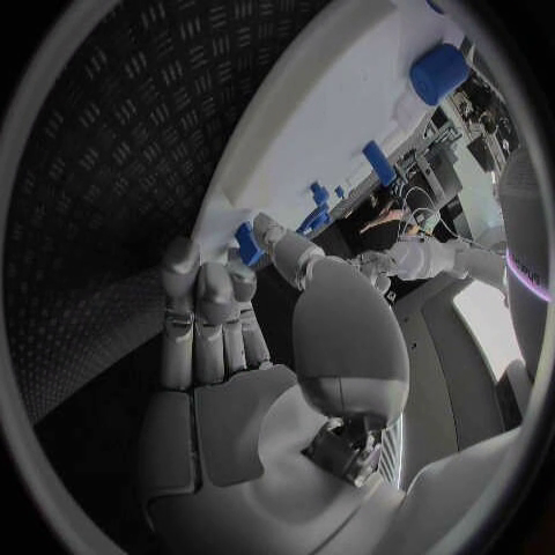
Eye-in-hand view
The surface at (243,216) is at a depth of 0.113 m.
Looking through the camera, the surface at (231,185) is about 0.067 m away.
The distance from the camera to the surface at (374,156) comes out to 0.108 m.
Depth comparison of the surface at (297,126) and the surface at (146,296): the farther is the surface at (146,296).
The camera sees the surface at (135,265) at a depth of 0.073 m.
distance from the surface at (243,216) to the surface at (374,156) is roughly 0.125 m
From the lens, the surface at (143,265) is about 0.080 m away.
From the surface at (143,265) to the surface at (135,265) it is 0.006 m.
